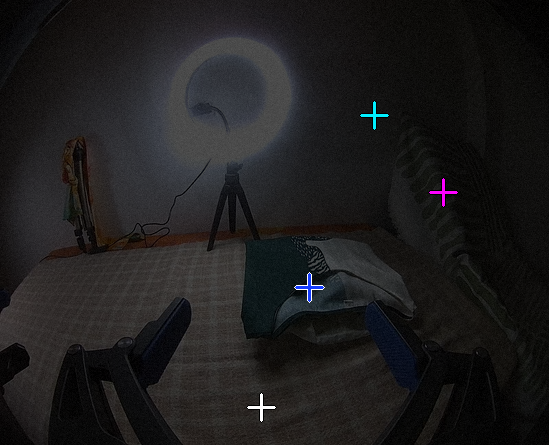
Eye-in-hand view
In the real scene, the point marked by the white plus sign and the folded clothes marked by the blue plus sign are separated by 20 cm, point to point.
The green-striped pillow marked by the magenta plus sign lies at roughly 47 cm from the camera.
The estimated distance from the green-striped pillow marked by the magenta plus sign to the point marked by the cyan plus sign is 36 cm.
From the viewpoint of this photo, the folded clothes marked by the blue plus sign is 32 cm away.
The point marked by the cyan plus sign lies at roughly 61 cm from the camera.
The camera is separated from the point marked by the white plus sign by 16 cm.
